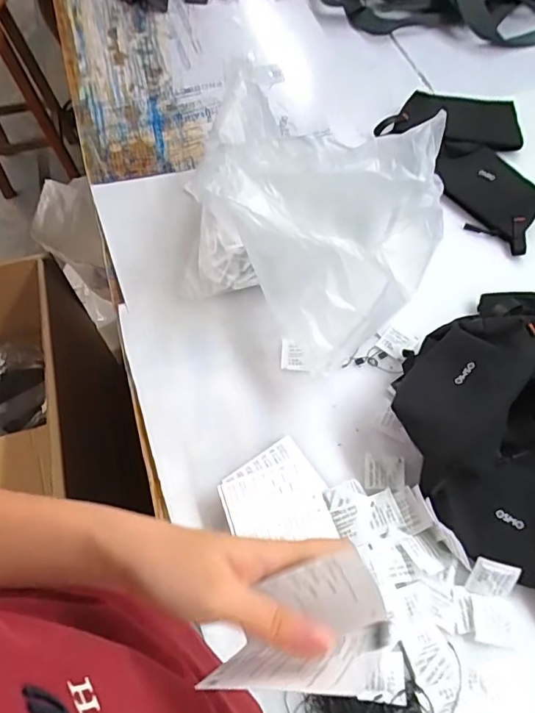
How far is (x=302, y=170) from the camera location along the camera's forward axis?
1.724 feet

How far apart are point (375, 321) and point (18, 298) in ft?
2.53

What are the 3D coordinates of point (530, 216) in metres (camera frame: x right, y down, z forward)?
(0.374, -0.199, 0.713)

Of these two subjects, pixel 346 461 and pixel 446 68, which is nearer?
pixel 346 461

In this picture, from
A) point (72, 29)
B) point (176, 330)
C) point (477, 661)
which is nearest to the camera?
point (477, 661)

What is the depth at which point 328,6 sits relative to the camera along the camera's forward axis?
3.593ft

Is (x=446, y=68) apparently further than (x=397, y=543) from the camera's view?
Yes

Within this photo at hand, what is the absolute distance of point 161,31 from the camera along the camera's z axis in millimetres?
1098

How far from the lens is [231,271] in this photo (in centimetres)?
66.2

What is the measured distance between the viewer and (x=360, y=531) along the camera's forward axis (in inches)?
20.06

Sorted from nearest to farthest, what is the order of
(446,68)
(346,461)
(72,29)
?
(346,461) → (446,68) → (72,29)

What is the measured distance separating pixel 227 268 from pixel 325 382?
7.84 inches

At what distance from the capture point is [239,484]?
515mm

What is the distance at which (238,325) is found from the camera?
0.64 metres

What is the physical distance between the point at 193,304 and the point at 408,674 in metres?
0.47

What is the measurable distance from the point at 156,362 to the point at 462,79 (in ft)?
2.60

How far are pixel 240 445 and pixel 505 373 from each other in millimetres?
293

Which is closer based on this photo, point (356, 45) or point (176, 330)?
point (176, 330)

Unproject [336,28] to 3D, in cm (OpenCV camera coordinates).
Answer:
(14.8, -70.9, 108.5)

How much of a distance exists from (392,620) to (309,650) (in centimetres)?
28.0

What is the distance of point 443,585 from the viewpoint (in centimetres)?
49.0

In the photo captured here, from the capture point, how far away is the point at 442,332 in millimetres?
566

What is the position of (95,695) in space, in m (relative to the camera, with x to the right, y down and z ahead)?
(-0.070, 0.138, 0.204)
